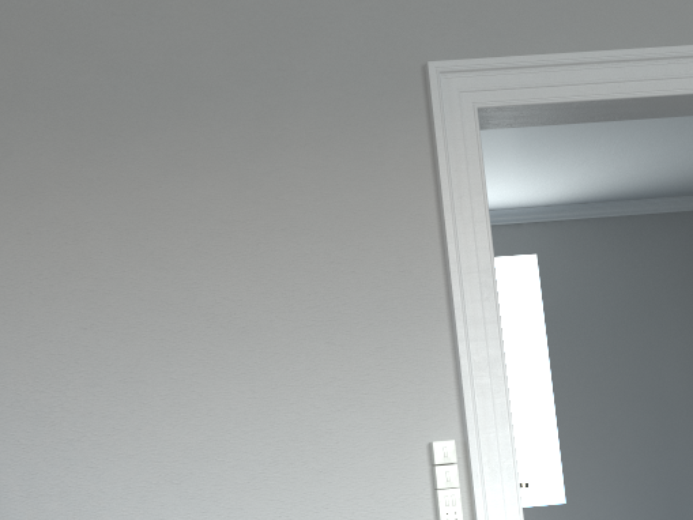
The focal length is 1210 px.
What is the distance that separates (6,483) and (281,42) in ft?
4.61

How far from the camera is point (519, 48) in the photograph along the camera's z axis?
3452mm

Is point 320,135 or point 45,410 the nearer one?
point 45,410

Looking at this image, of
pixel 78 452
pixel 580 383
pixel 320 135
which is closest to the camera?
pixel 78 452

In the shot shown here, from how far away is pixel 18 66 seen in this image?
3.26 m

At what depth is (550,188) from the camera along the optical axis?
7.70 metres

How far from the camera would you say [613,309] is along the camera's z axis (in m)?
8.24

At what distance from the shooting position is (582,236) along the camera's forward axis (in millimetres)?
8302

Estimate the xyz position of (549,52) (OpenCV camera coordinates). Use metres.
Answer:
(0.56, -0.58, 3.46)

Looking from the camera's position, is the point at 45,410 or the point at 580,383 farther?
the point at 580,383

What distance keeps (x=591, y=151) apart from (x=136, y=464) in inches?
171

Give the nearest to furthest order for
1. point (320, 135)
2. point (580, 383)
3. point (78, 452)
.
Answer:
point (78, 452)
point (320, 135)
point (580, 383)

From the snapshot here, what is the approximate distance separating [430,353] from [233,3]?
111 centimetres

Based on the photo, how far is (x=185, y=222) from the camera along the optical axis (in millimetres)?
3241

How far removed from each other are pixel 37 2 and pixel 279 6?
2.19 feet

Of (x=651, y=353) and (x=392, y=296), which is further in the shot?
(x=651, y=353)

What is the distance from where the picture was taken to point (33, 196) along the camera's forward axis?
320 centimetres

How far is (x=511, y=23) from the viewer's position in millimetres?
3463

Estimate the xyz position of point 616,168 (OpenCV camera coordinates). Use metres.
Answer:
(1.59, -0.54, 7.32)

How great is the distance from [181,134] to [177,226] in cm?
26

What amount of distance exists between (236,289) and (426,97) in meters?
0.76

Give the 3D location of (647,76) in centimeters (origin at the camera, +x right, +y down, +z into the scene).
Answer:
(84, -51, 346)

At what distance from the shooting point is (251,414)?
317 centimetres
